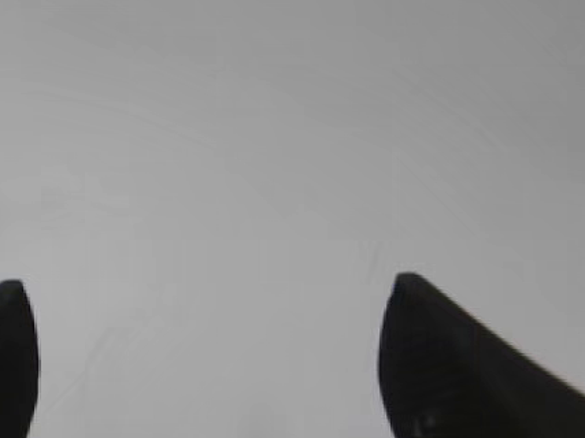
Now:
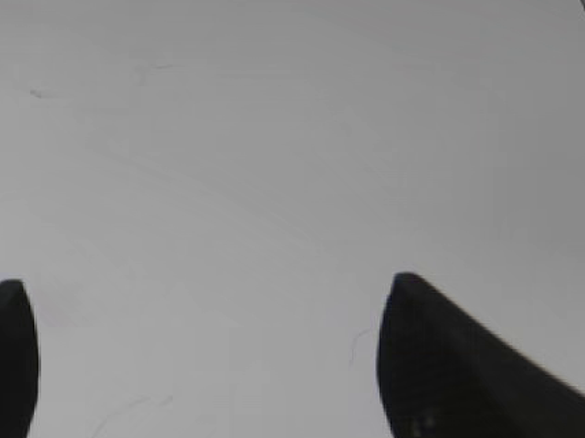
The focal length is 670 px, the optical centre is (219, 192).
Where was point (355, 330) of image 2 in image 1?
[374, 231]
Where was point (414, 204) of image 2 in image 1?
[452, 79]
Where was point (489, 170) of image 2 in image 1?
[545, 34]
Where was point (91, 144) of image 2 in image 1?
[74, 2]
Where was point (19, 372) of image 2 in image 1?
on the gripper
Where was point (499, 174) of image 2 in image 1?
[556, 39]
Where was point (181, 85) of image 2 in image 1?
out of view
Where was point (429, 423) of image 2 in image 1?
on the gripper
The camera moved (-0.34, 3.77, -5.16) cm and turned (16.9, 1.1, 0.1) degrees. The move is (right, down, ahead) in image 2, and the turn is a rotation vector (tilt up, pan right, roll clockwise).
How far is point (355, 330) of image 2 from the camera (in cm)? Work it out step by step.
Match in image 1: (374, 231)
Lens distortion: small
Corrected for the turn = (374, 231) rotated by (-16.9, -1.1, -0.1) degrees = (370, 438)
Shift in y = 438 - 330 = 108 px
Pixels from centre = 438 - 192 = 246 px
Depth = (focal length · move down - pixels from centre · move ahead) / shift = (670 · 3.77 - 246 · (-5.16)) / 108 = (2525.9 - (-1269.36)) / 108 = 3795.26 / 108 = 35.1 cm
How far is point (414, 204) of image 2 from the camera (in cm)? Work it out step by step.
Match in image 1: (452, 79)
Lens distortion: small
Corrected for the turn = (452, 79) rotated by (-16.9, -1.1, -0.1) degrees = (436, 278)
Shift in y = 278 - 204 = 74 px
Pixels from centre = 278 - 192 = 86 px
Depth = (focal length · move down - pixels from centre · move ahead) / shift = (670 · 3.77 - 86 · (-5.16)) / 74 = (2525.9 - (-443.76)) / 74 = 2969.66 / 74 = 40.1 cm
